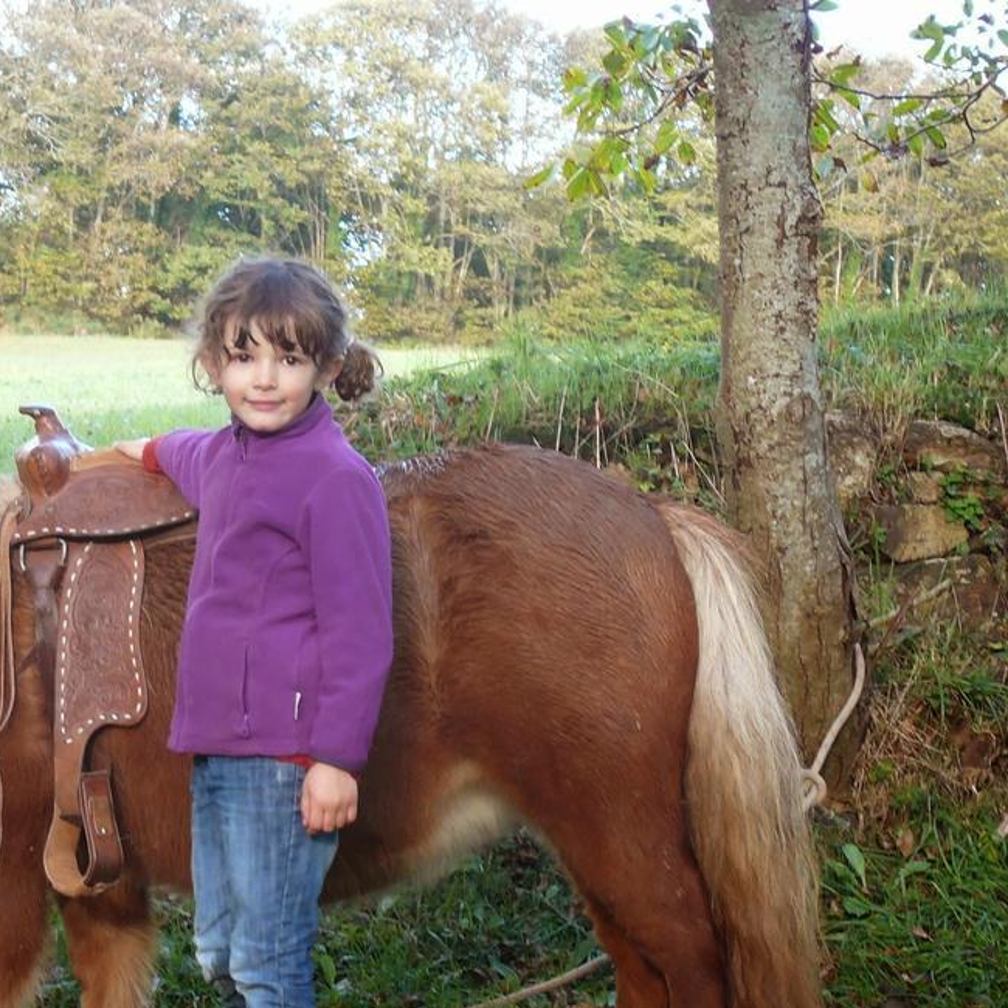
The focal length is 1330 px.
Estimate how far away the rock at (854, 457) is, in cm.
484.4
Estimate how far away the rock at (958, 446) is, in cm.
485.5
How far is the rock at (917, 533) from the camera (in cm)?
469.1
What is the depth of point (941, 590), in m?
4.57
